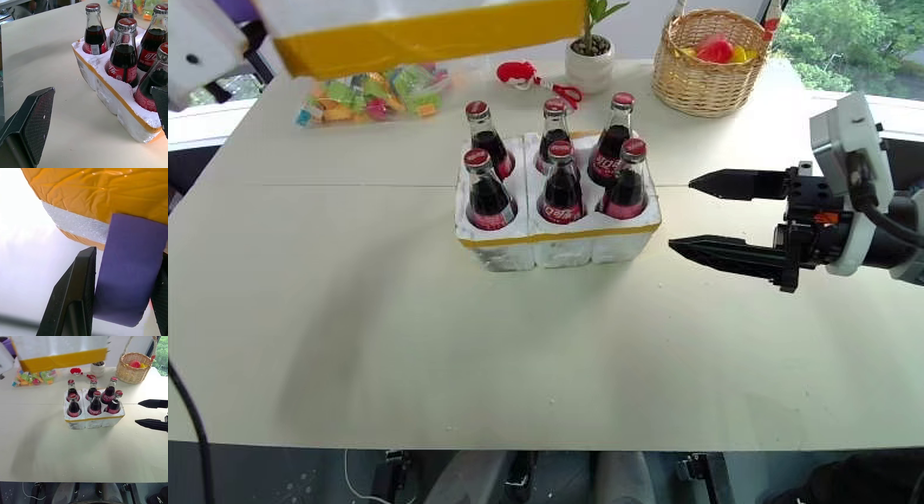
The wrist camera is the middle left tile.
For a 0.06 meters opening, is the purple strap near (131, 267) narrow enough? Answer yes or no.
Yes.

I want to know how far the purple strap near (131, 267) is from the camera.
That's 7.2 centimeters.

